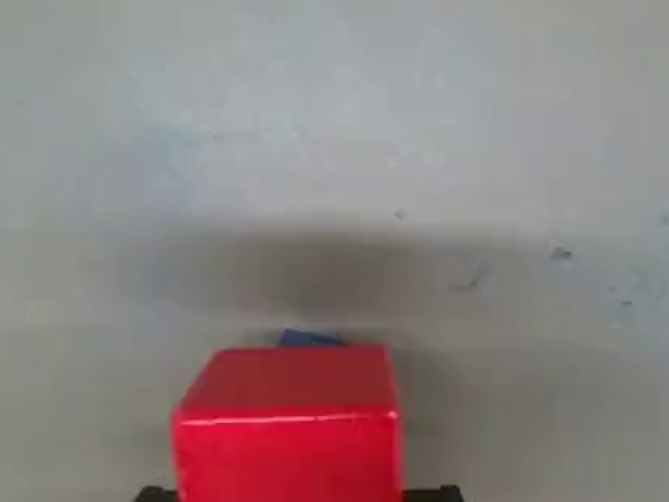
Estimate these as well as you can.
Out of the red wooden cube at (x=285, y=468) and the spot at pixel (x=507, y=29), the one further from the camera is the spot at pixel (x=507, y=29).
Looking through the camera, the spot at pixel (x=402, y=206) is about 229 millimeters away.
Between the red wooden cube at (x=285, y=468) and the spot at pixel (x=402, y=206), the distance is 131 millimeters.
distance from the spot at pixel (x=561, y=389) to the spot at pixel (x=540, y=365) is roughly 13 millimeters
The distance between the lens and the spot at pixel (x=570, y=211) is 228 millimeters.
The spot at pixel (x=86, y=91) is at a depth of 226 millimeters.
